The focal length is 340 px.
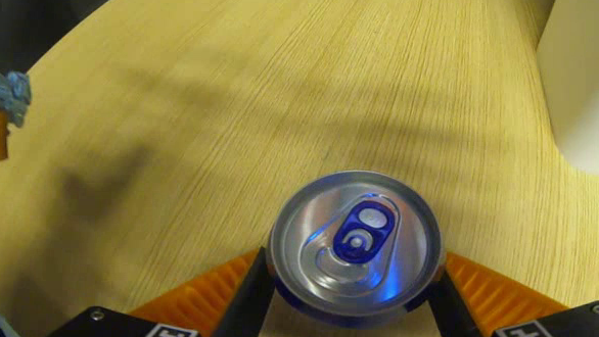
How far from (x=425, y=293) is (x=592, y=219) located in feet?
0.56

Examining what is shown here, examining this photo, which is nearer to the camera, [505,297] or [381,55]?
[505,297]

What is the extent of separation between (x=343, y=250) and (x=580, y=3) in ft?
0.85

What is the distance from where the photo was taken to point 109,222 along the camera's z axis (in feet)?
0.73

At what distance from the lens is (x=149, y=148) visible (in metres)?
0.25

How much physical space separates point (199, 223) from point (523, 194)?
0.732 feet

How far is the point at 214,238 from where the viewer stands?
0.21 metres

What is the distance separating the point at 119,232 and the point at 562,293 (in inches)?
12.23

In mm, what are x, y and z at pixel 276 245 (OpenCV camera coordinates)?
(-9, 32, 117)

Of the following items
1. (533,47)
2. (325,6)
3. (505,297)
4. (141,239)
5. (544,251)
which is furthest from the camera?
(325,6)

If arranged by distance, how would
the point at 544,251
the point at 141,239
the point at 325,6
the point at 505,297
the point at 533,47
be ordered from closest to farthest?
the point at 505,297 → the point at 544,251 → the point at 141,239 → the point at 533,47 → the point at 325,6

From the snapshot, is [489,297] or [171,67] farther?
[171,67]

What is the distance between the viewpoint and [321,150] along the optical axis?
232 mm

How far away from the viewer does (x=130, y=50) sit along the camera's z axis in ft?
1.10

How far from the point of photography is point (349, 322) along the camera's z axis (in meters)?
0.11

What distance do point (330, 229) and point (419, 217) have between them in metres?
0.03

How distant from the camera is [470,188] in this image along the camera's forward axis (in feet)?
0.65

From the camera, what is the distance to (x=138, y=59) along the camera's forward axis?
0.32 m

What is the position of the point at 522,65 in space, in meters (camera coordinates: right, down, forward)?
(0.212, -0.104, 0.243)

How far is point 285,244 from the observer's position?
116mm

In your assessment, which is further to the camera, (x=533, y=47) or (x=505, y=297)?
(x=533, y=47)

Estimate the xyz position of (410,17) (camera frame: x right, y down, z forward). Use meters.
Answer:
(0.115, -0.179, 0.297)

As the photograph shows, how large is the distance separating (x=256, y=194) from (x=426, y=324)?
0.14 metres
